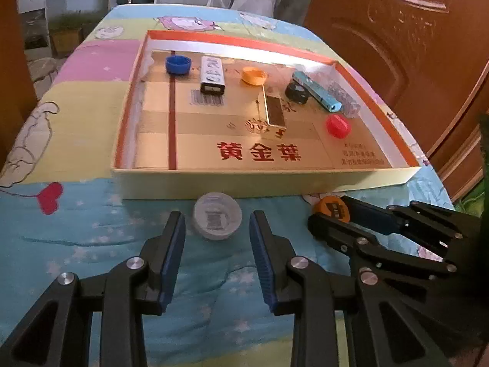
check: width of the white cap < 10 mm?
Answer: No
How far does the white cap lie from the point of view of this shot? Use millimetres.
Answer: 148 mm
